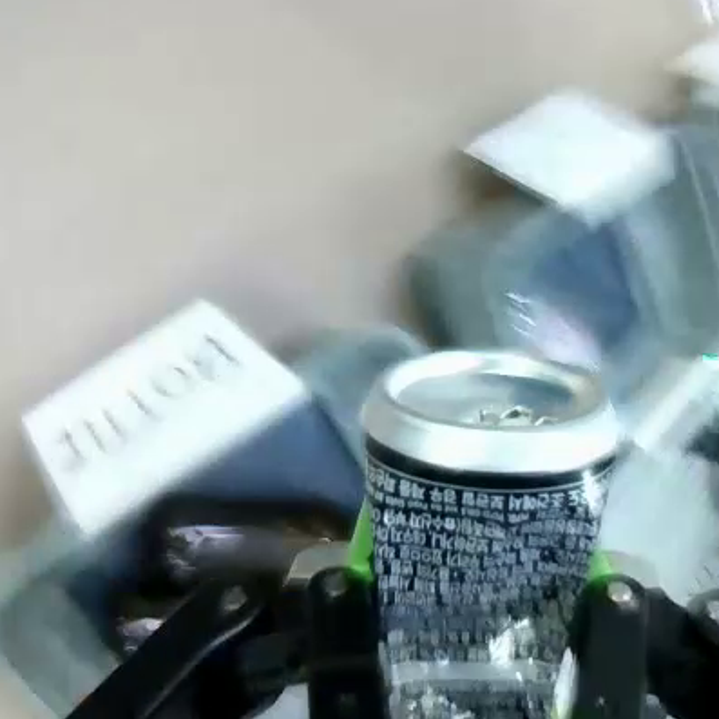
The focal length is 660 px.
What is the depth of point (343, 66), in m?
0.437
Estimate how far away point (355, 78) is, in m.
0.444
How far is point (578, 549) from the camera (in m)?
0.109
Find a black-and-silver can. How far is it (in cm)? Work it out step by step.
Position in the image: (493, 446)
Edges: (373, 548), (594, 543)
Apparent span = √((594 - 373)² + (548 - 543)²) = 221 px
Real span ≈ 3.9 cm
Depth = focal length × real span / apparent span = 660 × 3.9 / 221 = 11.6 cm
